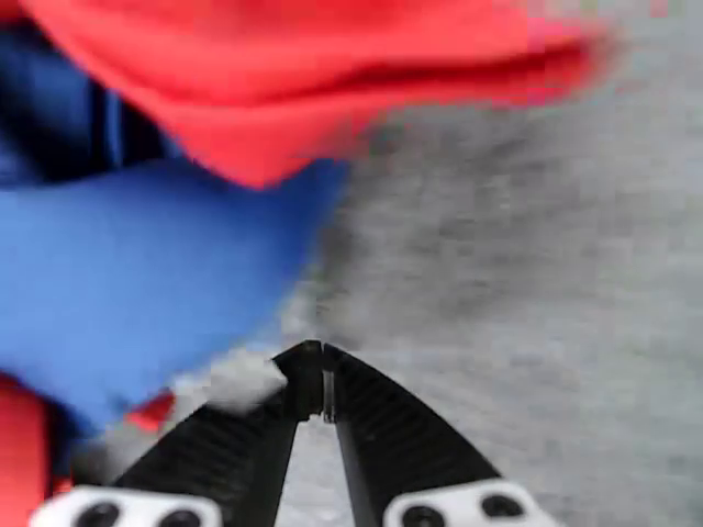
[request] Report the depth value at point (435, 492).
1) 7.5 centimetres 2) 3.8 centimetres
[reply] 1
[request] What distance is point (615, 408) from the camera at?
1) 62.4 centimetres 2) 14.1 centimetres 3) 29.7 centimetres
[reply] 2
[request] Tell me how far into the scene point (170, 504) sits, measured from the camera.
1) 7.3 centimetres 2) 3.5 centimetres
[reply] 1
